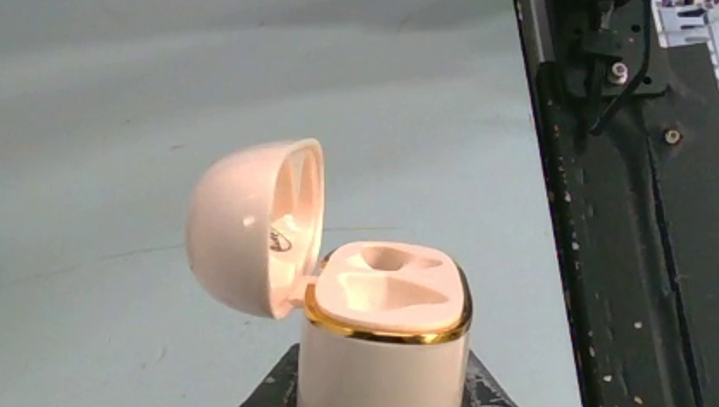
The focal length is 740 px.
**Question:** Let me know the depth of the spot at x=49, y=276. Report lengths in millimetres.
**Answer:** 453 millimetres

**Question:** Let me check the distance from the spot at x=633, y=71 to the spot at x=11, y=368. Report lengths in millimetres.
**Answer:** 429 millimetres

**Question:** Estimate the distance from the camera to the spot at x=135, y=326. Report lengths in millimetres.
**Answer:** 441 millimetres

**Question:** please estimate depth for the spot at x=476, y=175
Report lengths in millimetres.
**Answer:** 478 millimetres

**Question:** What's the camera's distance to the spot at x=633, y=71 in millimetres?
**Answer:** 490 millimetres

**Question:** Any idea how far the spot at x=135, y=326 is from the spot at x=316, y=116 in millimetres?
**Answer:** 175 millimetres

